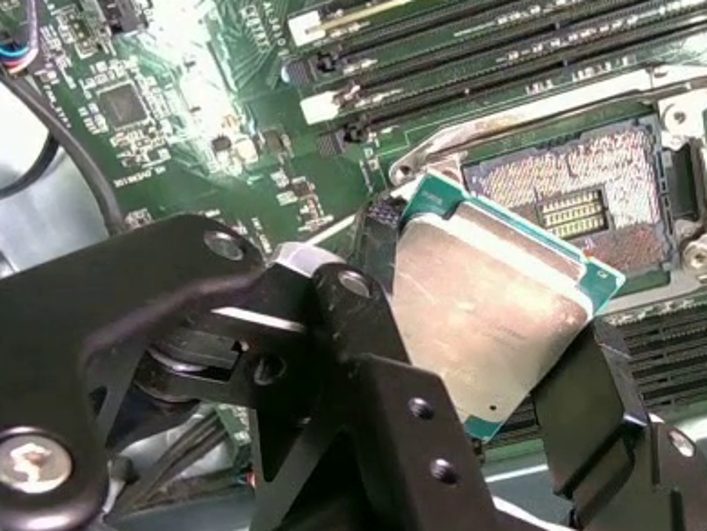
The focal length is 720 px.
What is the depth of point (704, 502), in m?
0.106
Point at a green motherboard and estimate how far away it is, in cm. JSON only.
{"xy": [179, 66], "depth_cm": 20.7}
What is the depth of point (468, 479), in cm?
8.3
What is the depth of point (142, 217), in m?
0.231
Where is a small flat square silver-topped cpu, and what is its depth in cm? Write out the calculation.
Pixel: (480, 308)
Opposite edges: (402, 229), (555, 362)
Size in pixels = sqrt((555 - 402)**2 + (362 - 229)**2) = 203 px
Physical size ~ 4.3 cm
Distance from the camera = focal length * physical size / size in pixels = 720 * 4.3 / 203 = 15.3 cm
